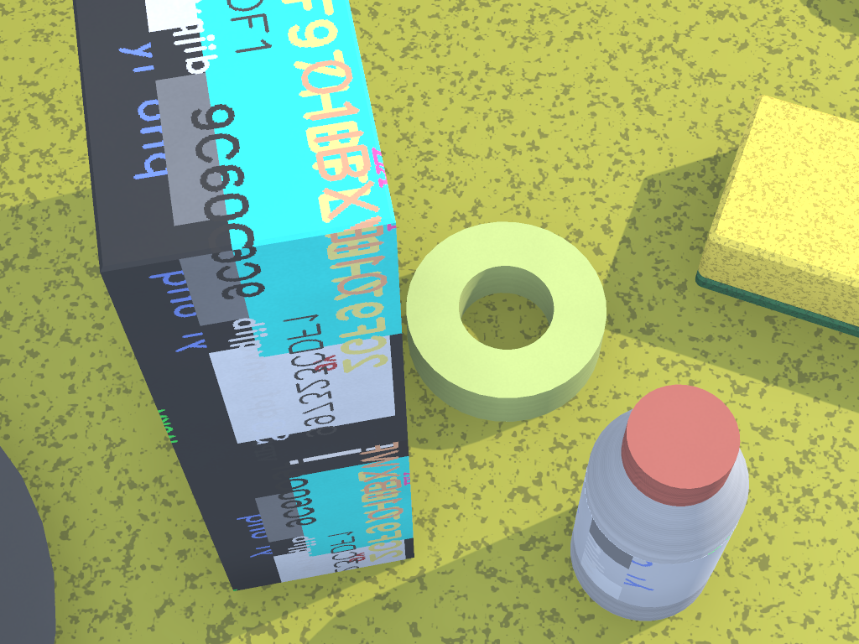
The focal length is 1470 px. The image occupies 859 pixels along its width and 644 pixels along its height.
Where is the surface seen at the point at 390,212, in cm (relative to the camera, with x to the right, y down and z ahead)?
(-0.8, -2.2, 29.0)

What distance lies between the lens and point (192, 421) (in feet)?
1.153

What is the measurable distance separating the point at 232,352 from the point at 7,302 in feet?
0.719

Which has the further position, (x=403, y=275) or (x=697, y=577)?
(x=403, y=275)

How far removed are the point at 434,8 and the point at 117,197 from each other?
1.008ft

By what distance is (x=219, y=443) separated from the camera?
36.5 cm

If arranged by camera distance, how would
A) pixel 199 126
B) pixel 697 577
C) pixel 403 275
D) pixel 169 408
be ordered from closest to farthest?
1. pixel 199 126
2. pixel 169 408
3. pixel 697 577
4. pixel 403 275

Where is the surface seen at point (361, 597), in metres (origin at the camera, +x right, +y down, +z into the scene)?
(-0.021, 0.087, 0.466)

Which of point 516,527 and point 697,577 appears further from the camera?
point 516,527

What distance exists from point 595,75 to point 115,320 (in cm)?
20.2

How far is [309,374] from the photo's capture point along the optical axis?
34.1cm

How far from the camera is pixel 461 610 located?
464mm

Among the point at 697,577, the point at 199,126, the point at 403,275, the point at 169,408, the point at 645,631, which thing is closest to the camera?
the point at 199,126

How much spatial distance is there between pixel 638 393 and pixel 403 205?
11.1cm

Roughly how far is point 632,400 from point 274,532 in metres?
0.138

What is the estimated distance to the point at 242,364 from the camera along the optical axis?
1.084 ft

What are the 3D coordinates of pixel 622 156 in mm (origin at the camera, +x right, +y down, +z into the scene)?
(72, -61, 543)

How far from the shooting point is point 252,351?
0.326 meters

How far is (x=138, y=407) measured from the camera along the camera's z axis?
49.7 cm

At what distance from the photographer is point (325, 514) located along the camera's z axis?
1.386 feet

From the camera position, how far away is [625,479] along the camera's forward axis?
39.9 cm
